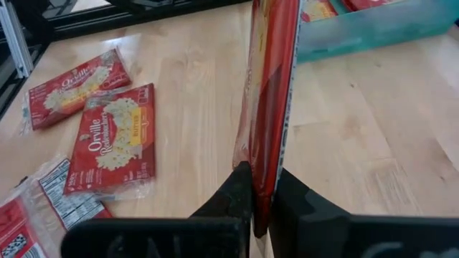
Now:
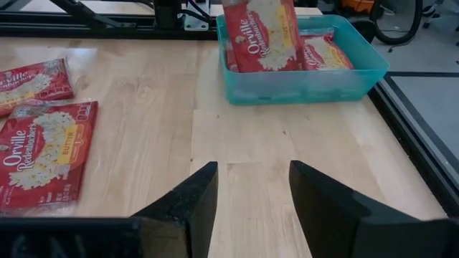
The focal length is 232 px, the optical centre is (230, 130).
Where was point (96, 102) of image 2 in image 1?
[152, 84]
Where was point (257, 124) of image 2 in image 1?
[319, 80]
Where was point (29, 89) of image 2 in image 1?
[93, 82]
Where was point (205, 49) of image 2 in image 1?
[247, 11]
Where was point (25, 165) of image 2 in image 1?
[106, 150]
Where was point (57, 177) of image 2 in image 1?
[134, 157]
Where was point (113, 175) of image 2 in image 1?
[181, 150]
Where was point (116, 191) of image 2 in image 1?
[187, 165]
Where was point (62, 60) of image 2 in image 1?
[114, 50]
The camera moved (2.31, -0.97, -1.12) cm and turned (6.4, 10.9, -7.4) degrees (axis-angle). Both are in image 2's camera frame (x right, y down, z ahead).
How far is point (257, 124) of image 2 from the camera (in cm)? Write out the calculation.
Match in image 1: (319, 80)
Lens distortion: small
Without the rotation = (319, 80) rotated by (-6.4, -10.9, 7.4) degrees = (274, 117)
Shift in x = 274 - 257 = 17 px
Pixels from centre = 274 - 230 = 44 px
Depth = (focal length · move right - pixels from centre · move ahead) / shift = (232 · 2.31 - 44 · (-1.12)) / 17 = (535.92 - (-49.28)) / 17 = 585.2 / 17 = 34.4 cm
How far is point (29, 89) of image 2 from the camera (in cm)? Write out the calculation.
Match in image 1: (93, 82)
Lens distortion: small
Without the rotation = (93, 82) rotated by (-6.4, -10.9, 7.4) degrees = (36, 81)
Shift in y = 81 - 89 = -8 px, too small to triangulate
Estimated depth ≈ 34.6 cm
